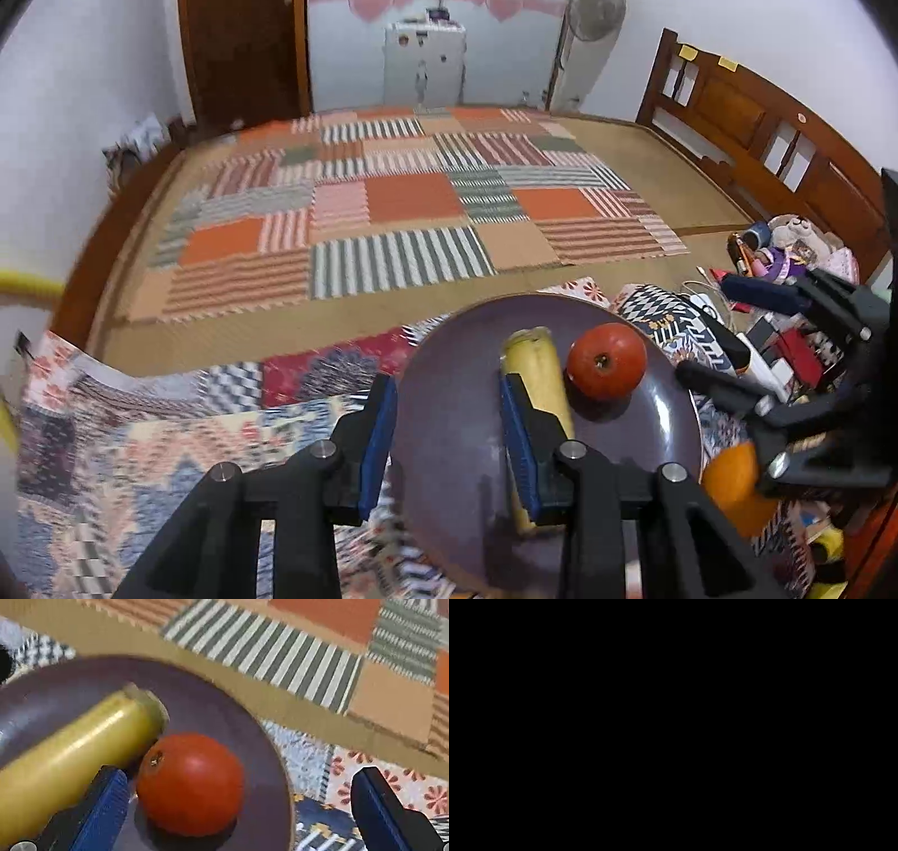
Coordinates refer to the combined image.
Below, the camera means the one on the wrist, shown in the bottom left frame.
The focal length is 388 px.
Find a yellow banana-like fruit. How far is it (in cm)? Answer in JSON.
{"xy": [59, 758], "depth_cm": 16.6}
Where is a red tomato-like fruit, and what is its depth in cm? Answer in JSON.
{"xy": [192, 785], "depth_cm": 15.8}
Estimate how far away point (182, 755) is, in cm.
16.3
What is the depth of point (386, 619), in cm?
65.5
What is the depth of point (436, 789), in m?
0.428
